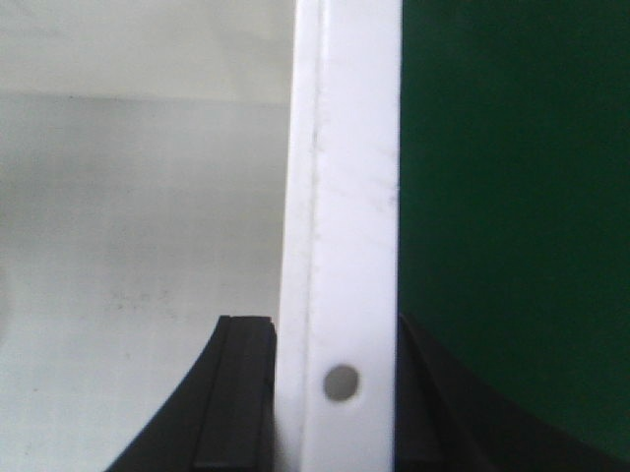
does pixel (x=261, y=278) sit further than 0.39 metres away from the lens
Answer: Nope.
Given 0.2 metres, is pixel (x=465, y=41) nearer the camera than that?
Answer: Nope.
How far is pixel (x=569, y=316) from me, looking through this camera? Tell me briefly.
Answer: From the viewpoint of this photo, pixel (x=569, y=316) is 0.383 metres away.
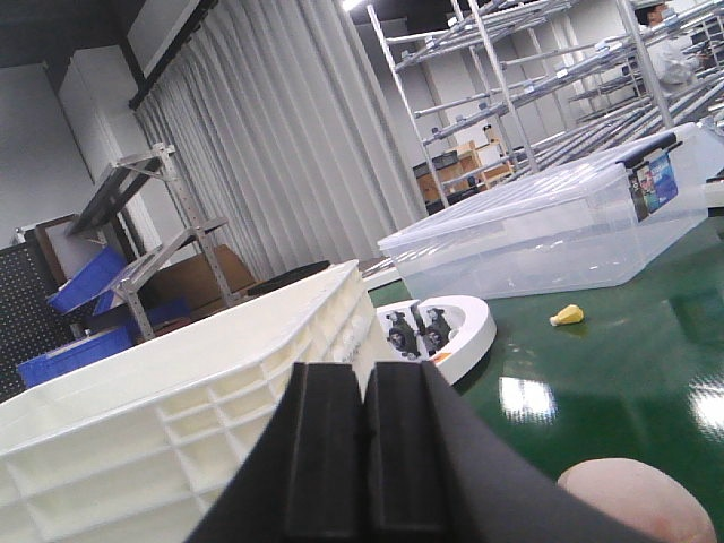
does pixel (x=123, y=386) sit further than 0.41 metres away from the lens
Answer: Yep.
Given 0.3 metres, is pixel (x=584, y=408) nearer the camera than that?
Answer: Nope.
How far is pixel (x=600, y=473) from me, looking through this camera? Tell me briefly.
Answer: From the viewpoint of this photo, pixel (x=600, y=473) is 0.320 metres away.
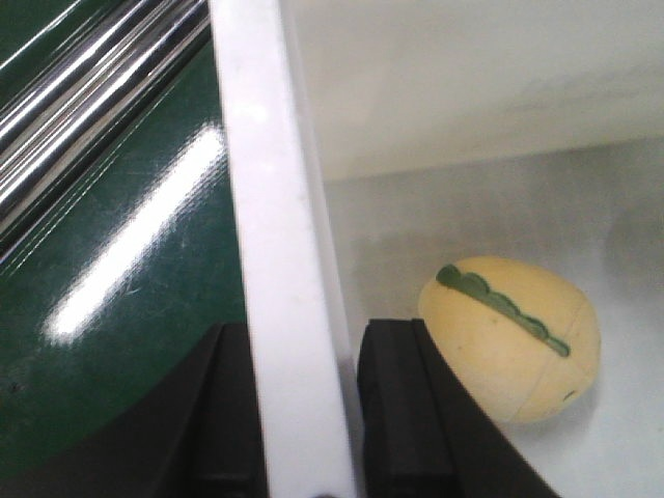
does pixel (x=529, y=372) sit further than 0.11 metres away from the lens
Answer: Yep.
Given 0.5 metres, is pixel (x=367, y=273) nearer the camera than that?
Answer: Yep.
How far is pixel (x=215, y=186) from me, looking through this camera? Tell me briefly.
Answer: From the viewpoint of this photo, pixel (x=215, y=186) is 0.360 metres away.
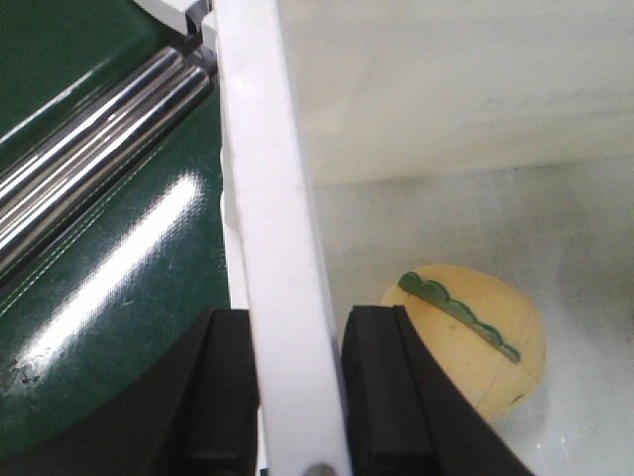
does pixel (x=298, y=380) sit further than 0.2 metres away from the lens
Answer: Nope.
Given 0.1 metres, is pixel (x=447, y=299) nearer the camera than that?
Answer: Nope.
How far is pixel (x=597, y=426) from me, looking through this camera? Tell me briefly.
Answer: From the viewpoint of this photo, pixel (x=597, y=426) is 0.306 metres away.
